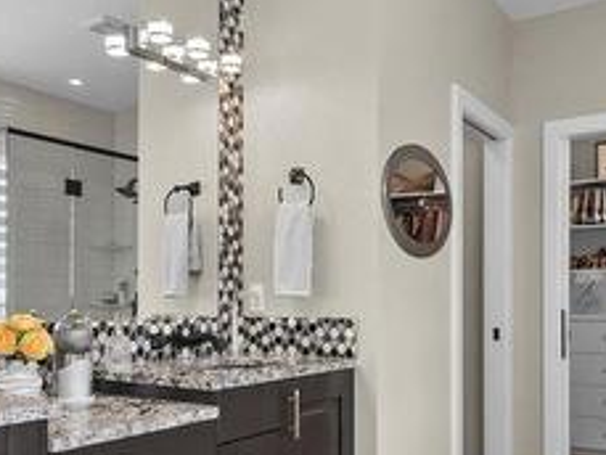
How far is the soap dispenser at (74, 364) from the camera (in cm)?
193.1
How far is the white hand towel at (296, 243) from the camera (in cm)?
256.2
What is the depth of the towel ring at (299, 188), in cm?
264.5
